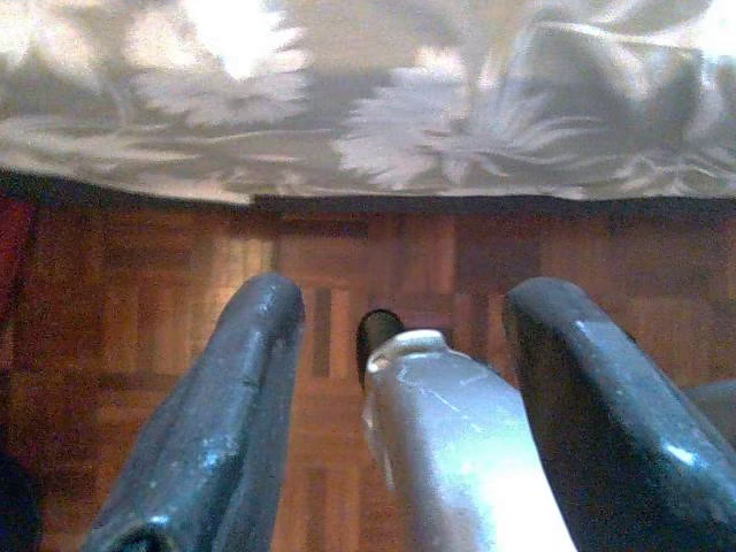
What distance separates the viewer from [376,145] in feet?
1.104

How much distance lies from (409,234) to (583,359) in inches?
23.59

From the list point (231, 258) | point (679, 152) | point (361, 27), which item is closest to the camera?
point (361, 27)

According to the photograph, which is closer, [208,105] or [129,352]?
[208,105]

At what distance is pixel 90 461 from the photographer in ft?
2.145

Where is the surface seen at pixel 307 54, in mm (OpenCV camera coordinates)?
(-32, -119, 249)

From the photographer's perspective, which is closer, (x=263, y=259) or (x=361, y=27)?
(x=361, y=27)

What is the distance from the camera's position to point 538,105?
0.281 metres

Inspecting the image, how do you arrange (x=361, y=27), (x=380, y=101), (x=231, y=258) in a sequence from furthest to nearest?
(x=231, y=258)
(x=380, y=101)
(x=361, y=27)

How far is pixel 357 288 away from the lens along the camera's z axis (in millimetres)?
660

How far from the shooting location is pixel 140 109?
11.41 inches

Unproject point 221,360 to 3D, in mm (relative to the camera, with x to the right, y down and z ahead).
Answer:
(-21, 12, 67)

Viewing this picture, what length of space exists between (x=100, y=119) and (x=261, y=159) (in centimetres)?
11.2

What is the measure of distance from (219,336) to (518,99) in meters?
0.261

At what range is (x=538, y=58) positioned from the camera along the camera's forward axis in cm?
25.0

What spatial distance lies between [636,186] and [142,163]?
0.423m

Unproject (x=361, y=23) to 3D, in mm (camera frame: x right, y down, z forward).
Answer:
(-3, -131, 239)

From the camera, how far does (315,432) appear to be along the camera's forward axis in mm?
661

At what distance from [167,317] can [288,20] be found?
20.47 inches

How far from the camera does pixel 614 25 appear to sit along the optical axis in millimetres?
237

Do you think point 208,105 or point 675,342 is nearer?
point 208,105

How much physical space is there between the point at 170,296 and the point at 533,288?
641mm

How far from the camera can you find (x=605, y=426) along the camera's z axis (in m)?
0.062
